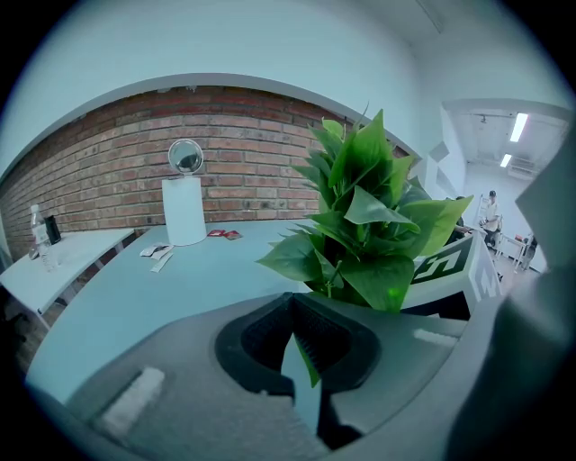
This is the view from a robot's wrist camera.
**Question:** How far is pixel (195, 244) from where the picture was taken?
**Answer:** Its depth is about 15.5 inches.

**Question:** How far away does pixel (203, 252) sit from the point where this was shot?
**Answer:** The depth is 14.0 inches.

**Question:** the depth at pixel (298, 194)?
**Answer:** Estimated at 29.2 inches.

